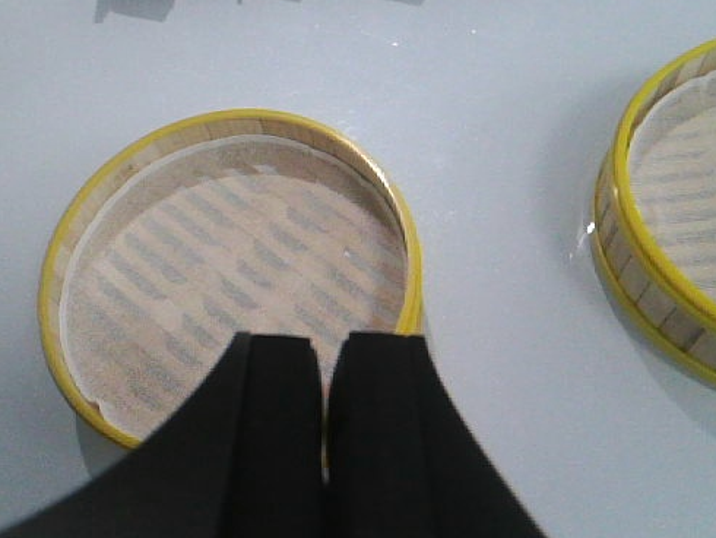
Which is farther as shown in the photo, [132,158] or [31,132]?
[31,132]

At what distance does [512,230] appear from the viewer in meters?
0.470

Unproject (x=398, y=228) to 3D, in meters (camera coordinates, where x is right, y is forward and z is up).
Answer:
(0.024, 0.426, 0.024)

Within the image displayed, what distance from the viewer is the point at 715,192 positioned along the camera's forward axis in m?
0.431

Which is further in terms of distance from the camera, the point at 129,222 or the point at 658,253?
the point at 129,222

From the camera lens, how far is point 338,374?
0.358 feet

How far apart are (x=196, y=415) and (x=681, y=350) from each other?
0.378 m

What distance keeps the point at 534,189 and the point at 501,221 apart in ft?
0.107

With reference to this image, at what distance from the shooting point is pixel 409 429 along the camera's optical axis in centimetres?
9.2

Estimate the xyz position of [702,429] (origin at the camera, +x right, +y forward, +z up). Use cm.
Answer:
(18.7, 40.8, -8.6)

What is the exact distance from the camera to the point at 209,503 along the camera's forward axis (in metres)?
0.073

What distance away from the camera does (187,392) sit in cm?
41.9

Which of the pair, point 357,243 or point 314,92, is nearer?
point 357,243

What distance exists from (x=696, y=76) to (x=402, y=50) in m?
0.203

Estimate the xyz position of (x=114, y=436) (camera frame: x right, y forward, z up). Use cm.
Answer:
(-12.5, 37.2, -8.6)

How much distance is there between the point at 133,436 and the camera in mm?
371

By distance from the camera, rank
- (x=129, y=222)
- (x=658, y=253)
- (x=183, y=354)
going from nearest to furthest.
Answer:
(x=658, y=253) < (x=183, y=354) < (x=129, y=222)

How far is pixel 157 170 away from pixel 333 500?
422 millimetres

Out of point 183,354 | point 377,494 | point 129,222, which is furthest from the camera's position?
point 129,222

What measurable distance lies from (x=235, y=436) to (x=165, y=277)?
0.383m

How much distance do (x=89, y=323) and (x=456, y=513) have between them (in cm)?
40.2

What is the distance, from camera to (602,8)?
1.779 ft

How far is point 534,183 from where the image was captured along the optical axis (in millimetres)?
482
